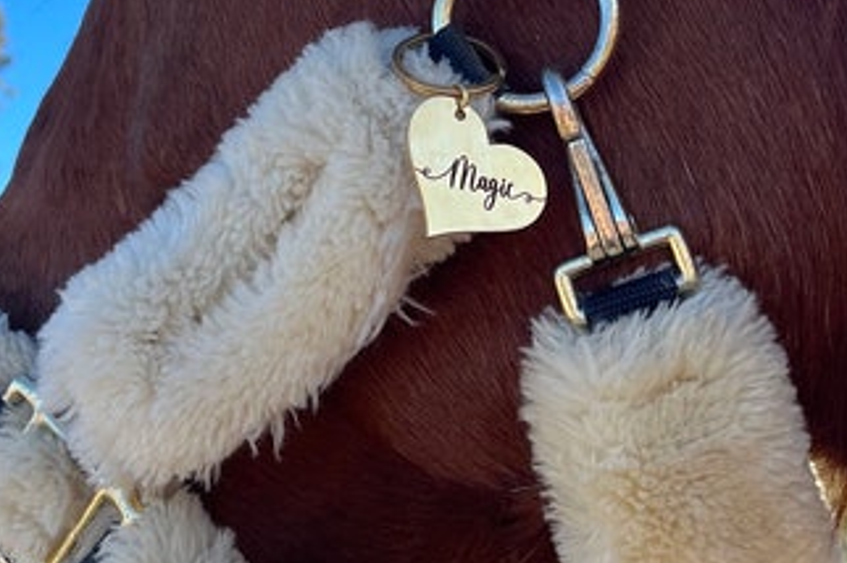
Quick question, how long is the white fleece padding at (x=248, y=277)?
About 15.9 cm.
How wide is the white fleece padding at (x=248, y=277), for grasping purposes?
About 7.2 cm.
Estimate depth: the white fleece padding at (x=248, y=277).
About 60.9 cm.
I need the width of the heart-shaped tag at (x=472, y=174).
About 4.5 cm.
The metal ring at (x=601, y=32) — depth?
About 58.4 cm.
